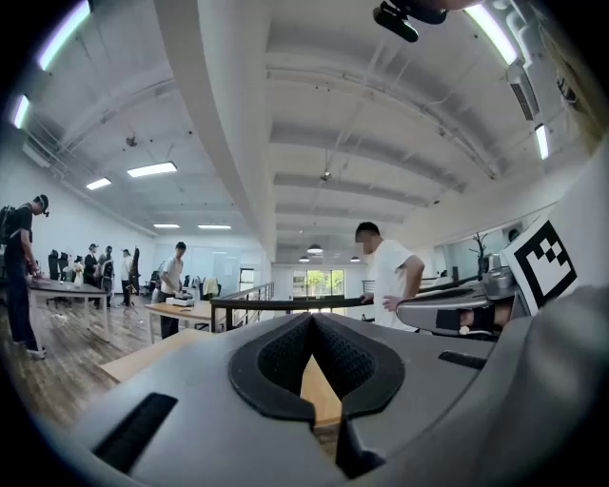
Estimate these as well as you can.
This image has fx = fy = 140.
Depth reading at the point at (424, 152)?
approx. 2.65 m
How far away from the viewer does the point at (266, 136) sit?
approx. 2.21 m
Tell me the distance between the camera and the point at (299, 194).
approx. 4.72 m
